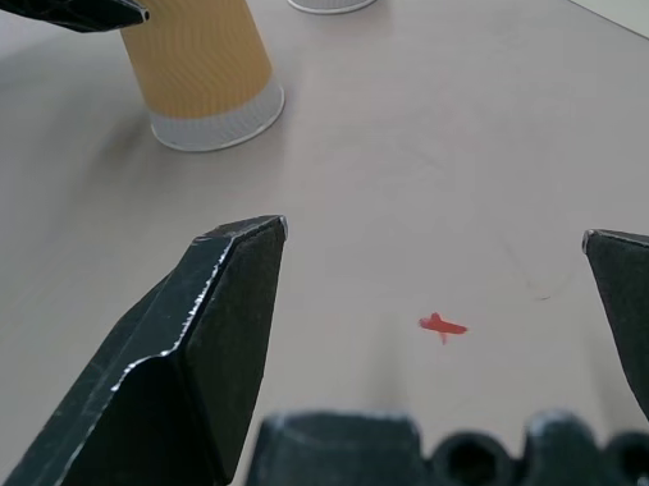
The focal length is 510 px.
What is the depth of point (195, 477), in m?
0.064
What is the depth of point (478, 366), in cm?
16.5
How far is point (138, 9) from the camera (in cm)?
20.0
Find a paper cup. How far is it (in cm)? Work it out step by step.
Location: (204, 69)
Opposite edges: (131, 58), (251, 18)
Apparent span = sqrt((251 - 131)**2 + (58 - 18)**2) = 126 px
Actual span ~ 6.0 cm
Distance from the camera = focal length * actual span / apparent span = 510 * 6.0 / 126 = 24.3 cm
